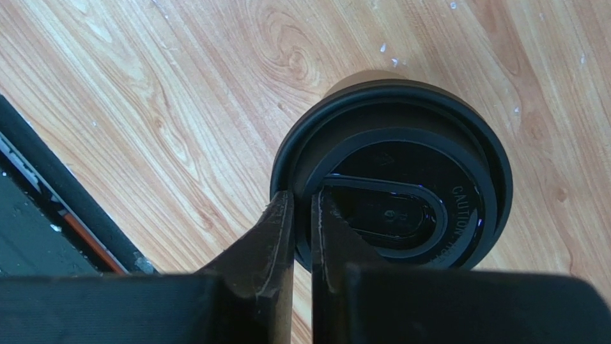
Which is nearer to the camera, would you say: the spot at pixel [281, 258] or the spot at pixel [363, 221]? the spot at pixel [281, 258]
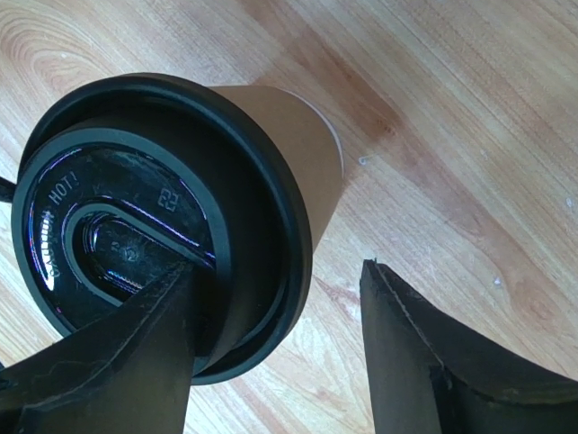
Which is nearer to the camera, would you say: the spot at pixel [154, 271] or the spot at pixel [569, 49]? the spot at pixel [154, 271]
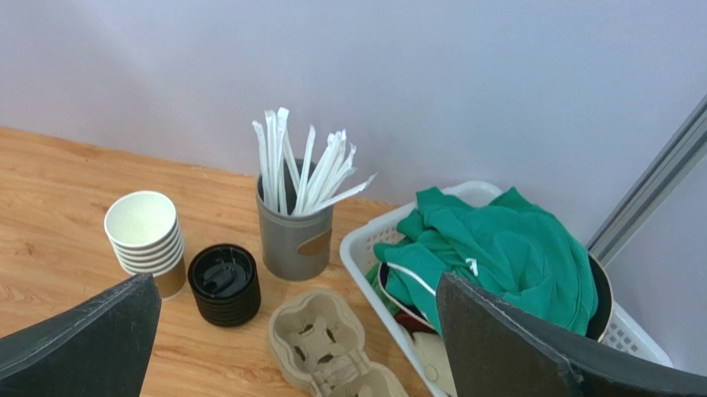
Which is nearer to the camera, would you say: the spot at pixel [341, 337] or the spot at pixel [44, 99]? the spot at pixel [341, 337]
